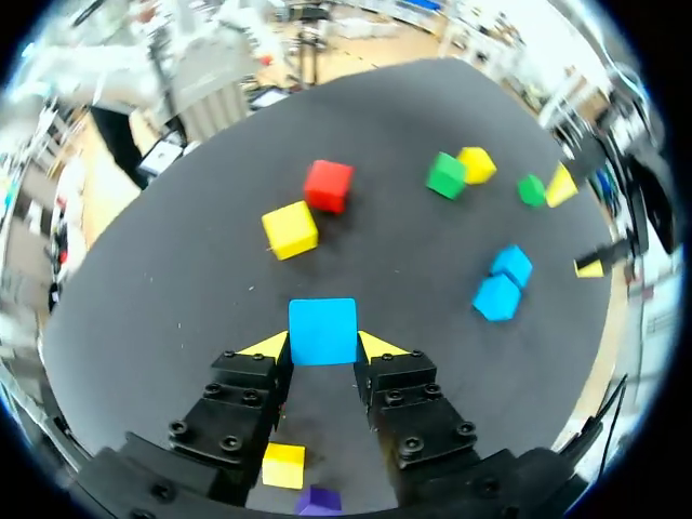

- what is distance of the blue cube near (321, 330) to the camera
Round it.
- 9 cm
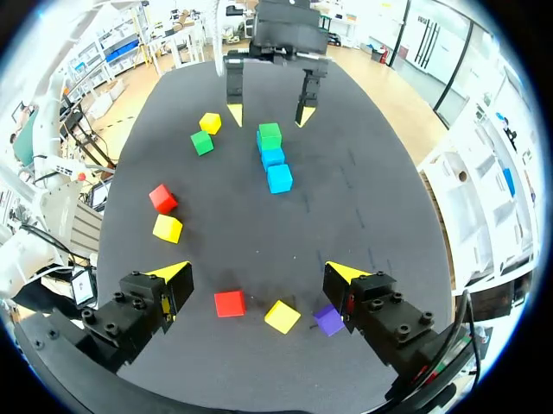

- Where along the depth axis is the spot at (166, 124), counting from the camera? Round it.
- 36 cm
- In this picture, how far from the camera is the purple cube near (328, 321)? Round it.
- 17 cm
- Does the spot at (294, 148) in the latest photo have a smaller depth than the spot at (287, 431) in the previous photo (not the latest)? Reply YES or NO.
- NO
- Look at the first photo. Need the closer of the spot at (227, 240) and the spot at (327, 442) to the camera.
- the spot at (327, 442)
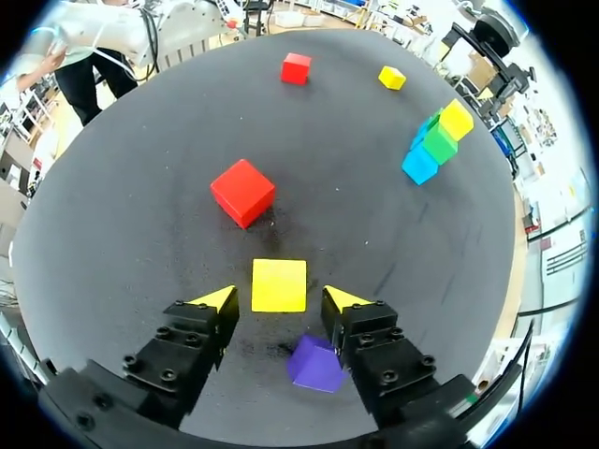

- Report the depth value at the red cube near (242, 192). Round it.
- 12 cm
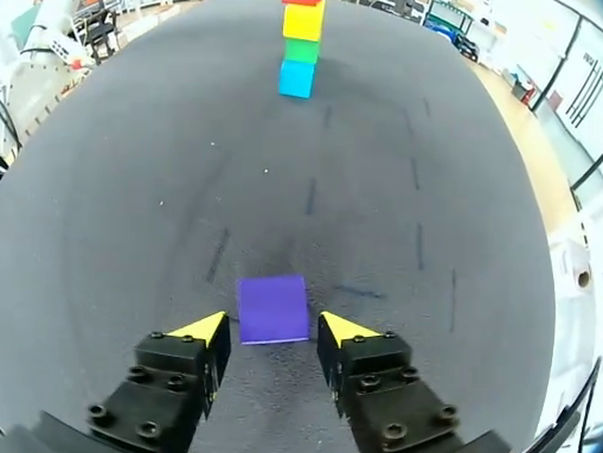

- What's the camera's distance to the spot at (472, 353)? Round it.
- 13 cm
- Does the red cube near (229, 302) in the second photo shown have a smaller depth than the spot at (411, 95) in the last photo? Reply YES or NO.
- YES
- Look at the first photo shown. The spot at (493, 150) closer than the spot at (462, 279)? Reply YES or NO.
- NO
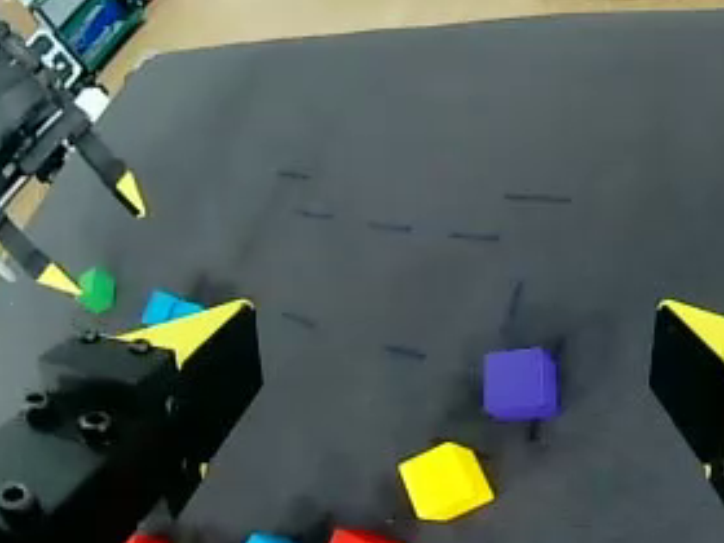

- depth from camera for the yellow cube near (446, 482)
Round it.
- 25 cm
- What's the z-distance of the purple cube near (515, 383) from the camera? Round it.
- 25 cm
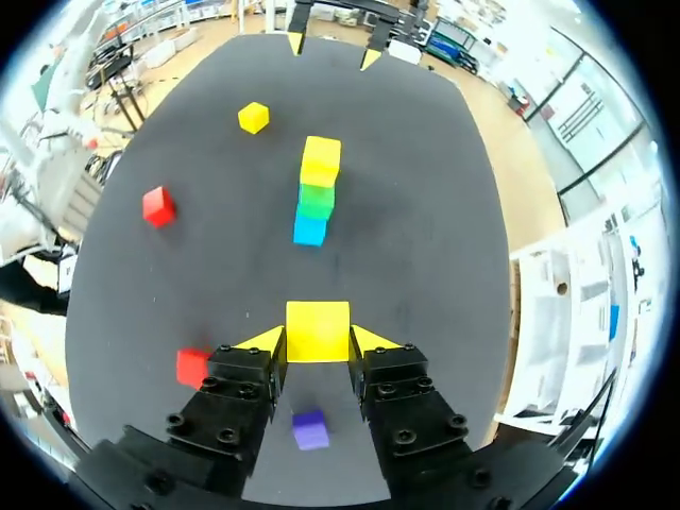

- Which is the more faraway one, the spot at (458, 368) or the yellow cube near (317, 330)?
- the spot at (458, 368)
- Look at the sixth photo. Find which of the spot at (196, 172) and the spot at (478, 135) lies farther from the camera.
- the spot at (478, 135)
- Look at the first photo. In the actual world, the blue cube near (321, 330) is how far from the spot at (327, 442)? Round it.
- 13 cm
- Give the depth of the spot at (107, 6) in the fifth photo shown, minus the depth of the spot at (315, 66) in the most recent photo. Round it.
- 320 cm
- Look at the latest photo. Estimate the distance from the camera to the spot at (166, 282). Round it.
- 20 cm
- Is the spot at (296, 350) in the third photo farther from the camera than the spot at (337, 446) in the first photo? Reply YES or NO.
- NO
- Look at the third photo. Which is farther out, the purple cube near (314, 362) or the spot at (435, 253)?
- the spot at (435, 253)
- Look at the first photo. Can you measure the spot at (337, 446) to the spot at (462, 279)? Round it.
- 18 cm
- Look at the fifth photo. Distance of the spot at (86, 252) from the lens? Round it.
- 63 cm
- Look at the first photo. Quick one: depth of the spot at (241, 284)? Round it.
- 18 cm
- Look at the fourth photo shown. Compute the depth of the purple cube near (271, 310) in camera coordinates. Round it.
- 10 cm
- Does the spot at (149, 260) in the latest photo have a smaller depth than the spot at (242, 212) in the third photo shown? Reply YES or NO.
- NO
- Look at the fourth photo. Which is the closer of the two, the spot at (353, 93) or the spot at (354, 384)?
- the spot at (354, 384)
